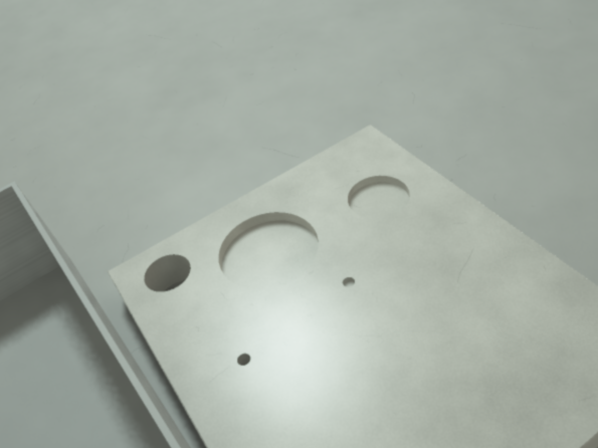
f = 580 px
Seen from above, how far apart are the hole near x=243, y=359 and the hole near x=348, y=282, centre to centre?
Approx. 0.063 metres
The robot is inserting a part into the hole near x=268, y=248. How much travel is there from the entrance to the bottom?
Approx. 0.007 metres
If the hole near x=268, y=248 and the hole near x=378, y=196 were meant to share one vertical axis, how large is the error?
Approx. 0.068 metres
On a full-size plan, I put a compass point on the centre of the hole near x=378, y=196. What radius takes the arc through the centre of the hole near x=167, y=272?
Approx. 0.122 metres
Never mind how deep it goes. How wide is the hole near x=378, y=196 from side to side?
Approx. 0.035 metres
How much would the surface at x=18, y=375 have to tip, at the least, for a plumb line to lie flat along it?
Approx. 90 deg
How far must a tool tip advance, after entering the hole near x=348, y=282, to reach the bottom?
Approx. 0.003 metres
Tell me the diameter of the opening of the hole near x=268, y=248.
Approx. 0.054 metres
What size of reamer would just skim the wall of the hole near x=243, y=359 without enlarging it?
Approx. 0.007 metres
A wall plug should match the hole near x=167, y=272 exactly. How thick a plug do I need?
Approx. 0.026 metres
